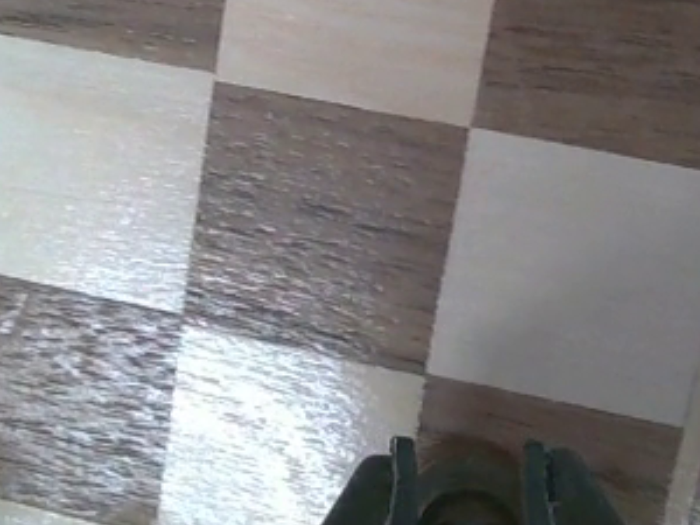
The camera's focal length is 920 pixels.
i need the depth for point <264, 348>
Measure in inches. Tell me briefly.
The distance between the lens and point <264, 348> is 4.5 inches.
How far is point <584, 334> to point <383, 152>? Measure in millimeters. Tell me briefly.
The distance separating point <584, 334> and point <383, 152> is roughly 31 millimeters.
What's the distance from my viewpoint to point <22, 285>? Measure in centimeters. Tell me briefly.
Relative to the camera, point <22, 285> sits at a depth of 11.9 centimeters.
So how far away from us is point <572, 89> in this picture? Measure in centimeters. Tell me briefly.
Looking through the camera, point <572, 89> is about 9.8 centimeters away.
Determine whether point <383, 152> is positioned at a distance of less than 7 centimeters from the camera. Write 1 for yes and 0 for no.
0
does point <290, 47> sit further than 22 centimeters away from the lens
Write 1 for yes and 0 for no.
0
